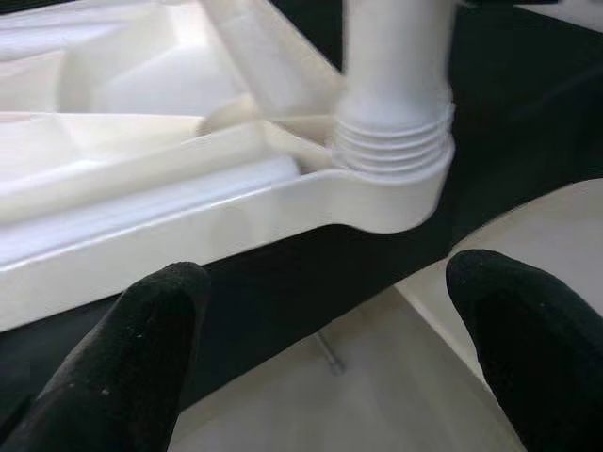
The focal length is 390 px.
From where this photo was taken, how far away is the spot at pixel 254,228? Report lengths in centimetres. Round it. -> 15 centimetres
Answer this for the image: the spot at pixel 140,225 closer to the camera than the spot at pixel 589,362? (yes/no) -> no
Which of the spot at pixel 359,118 and the spot at pixel 355,338 is the camera farther from? -> the spot at pixel 355,338
